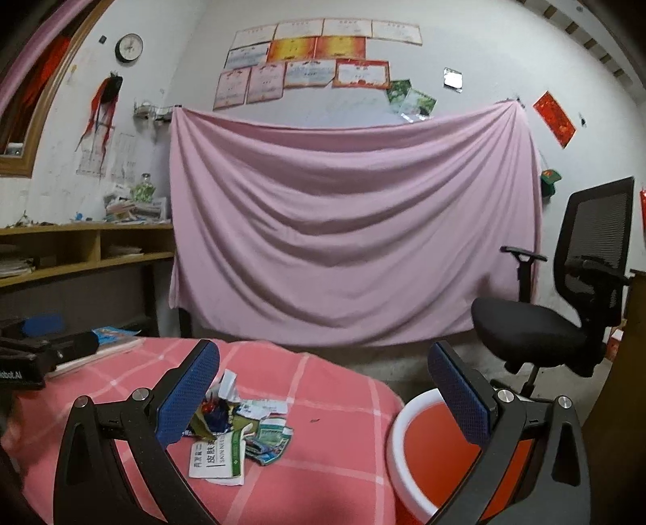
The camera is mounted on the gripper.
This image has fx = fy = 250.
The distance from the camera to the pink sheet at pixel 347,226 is 39 inches.
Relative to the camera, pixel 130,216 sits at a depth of 32 inches.
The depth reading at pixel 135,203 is 34 inches.
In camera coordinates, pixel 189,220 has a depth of 40 inches.
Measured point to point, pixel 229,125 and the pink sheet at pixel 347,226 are 30 inches apart.
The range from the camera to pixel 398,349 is 42 inches.
